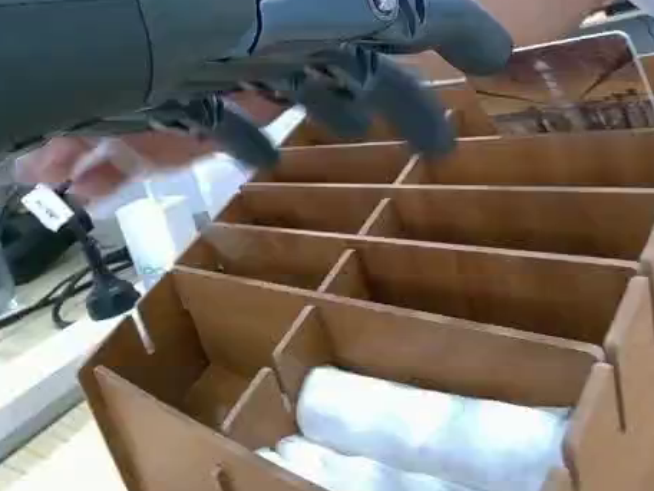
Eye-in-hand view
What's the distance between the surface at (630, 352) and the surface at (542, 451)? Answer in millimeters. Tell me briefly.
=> The distance from the surface at (630, 352) to the surface at (542, 451) is 30 millimeters.
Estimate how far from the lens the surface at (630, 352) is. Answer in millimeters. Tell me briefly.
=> The estimated depth of the surface at (630, 352) from the camera is 141 millimeters.
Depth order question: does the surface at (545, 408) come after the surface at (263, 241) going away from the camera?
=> No.
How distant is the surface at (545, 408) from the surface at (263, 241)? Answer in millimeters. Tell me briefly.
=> The distance separating the surface at (263, 241) and the surface at (545, 408) is roughly 141 millimeters.
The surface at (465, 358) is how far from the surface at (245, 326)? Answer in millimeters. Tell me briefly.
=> The surface at (245, 326) and the surface at (465, 358) sit about 110 millimeters from each other.
